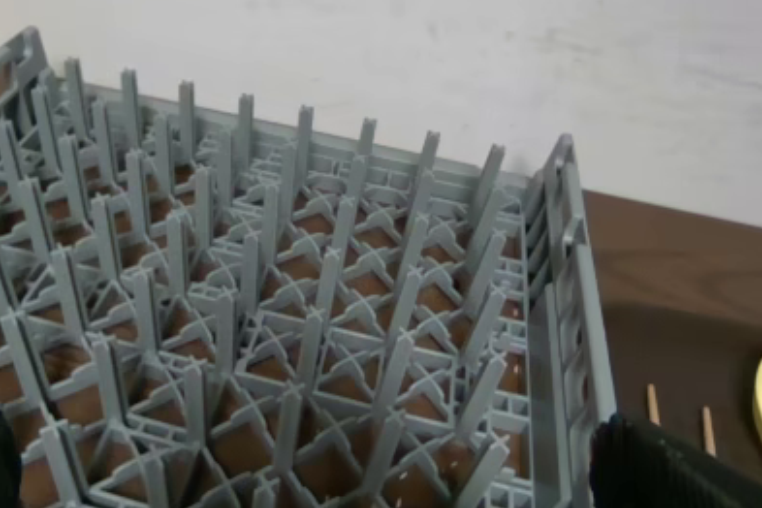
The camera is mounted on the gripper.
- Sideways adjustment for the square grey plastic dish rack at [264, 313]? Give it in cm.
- Approximately 2.4cm to the left.
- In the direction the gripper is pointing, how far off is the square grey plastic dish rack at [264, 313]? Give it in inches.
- Around 12.2in to go.
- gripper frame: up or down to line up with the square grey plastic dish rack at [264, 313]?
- Move the gripper down.
